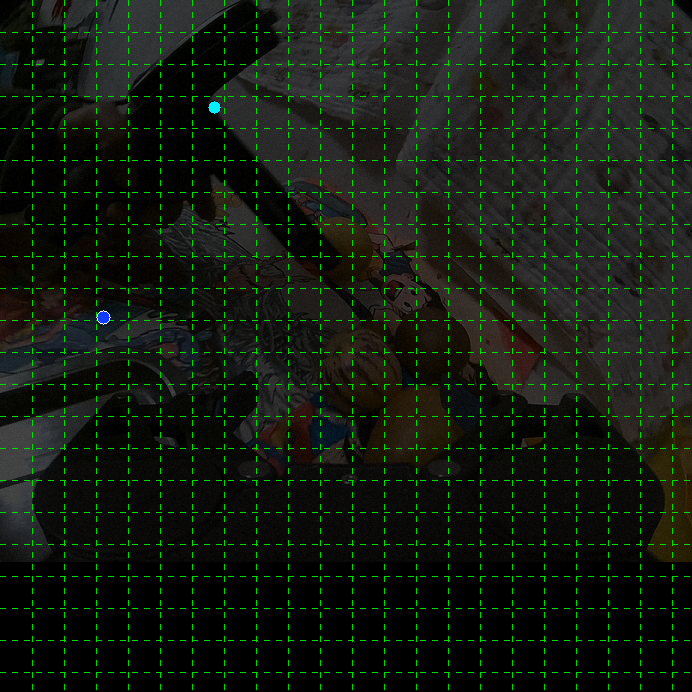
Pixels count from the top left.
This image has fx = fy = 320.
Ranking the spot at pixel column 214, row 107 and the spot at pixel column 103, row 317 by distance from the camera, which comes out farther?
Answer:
the spot at pixel column 214, row 107
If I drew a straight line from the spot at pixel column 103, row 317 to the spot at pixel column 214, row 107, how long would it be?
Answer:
586 mm
